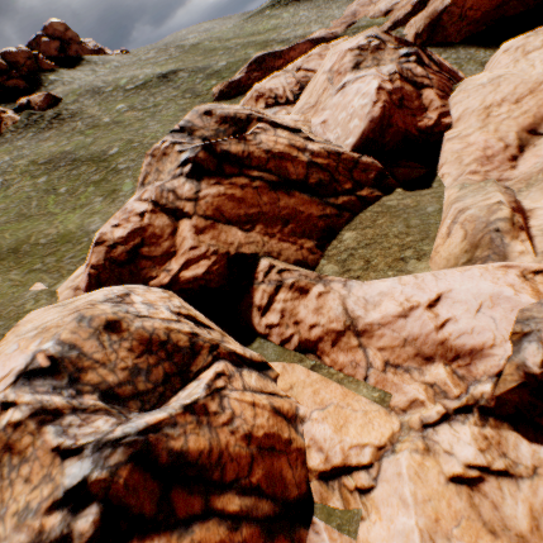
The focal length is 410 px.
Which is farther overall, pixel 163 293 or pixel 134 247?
pixel 134 247

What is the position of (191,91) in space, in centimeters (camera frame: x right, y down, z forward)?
(-969, -2231, 4960)

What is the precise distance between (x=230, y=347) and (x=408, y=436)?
656 centimetres

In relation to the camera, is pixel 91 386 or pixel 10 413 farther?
pixel 91 386

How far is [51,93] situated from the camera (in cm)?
5335

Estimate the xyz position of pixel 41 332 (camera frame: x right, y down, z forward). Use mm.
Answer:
(-7256, 1881, 13524)

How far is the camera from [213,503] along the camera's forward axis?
34.7ft

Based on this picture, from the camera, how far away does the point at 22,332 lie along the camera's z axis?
1442 cm

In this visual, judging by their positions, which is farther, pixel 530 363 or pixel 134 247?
pixel 134 247

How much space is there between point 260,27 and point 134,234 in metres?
59.7

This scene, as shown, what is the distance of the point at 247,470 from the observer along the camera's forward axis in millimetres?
11577

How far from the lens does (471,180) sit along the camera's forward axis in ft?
66.6

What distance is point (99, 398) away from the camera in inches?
472

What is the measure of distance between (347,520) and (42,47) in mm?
79380

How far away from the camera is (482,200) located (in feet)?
55.0

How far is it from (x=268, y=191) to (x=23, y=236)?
67.1ft

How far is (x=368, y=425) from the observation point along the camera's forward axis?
1312 centimetres

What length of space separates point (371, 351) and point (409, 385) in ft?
5.86

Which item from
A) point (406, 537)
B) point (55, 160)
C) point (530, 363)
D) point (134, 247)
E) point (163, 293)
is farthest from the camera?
point (55, 160)

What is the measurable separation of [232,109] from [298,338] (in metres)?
15.7

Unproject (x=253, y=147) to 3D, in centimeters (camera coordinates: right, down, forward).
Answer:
(-90, -686, 2199)

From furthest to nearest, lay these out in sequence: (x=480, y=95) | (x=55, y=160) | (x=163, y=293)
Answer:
(x=55, y=160)
(x=480, y=95)
(x=163, y=293)

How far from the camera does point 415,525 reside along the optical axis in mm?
10376
